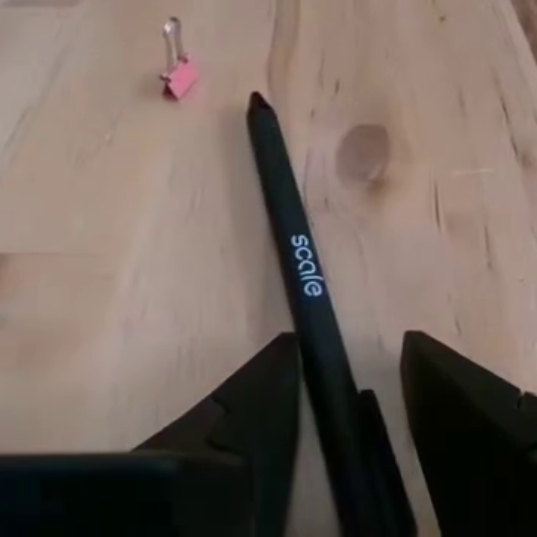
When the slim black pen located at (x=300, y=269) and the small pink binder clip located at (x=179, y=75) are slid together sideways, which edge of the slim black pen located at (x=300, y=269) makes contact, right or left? Left.
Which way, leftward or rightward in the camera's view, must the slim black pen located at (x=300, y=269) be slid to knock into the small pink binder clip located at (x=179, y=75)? Leftward.
